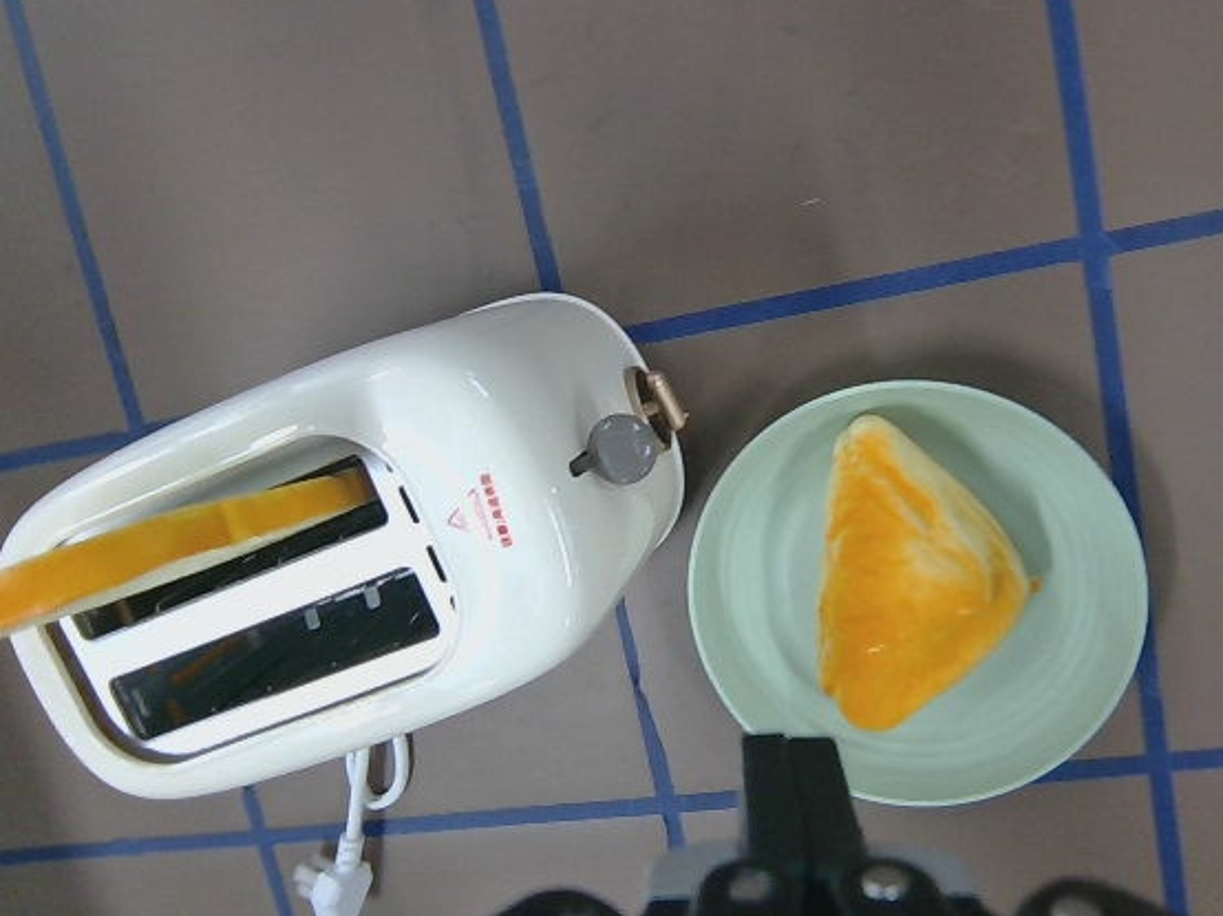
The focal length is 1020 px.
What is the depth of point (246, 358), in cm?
52.0
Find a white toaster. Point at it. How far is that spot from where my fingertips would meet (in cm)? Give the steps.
Where the fingertips would meet: pixel (788, 805), depth ≈ 16.0 cm
White toaster: pixel (424, 603), depth ≈ 34.5 cm
Forward = object depth - fingertip depth = 34.5 - 16.0 = 18.5 cm
Right of the fingertips ≈ -11.0 cm
Down from the fingertips ≈ 0.2 cm
Distance = sqrt(forward^2 + right^2 + down^2) = sqrt(18.5^2 + (-11.0)^2 + 0.2^2) = 21.5 cm
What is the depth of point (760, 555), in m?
0.48
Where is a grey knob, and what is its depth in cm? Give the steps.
Position in the image: (621, 451)
Edges: (588, 442), (657, 456)
Apparent span = sqrt((657 - 588)^2 + (456 - 442)^2) = 70 px
Actual span ≈ 2.4 cm
Distance from the camera = focal length * actual span / apparent span = 1020 * 2.4 / 70 = 35.0 cm
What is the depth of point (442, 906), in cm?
57.2
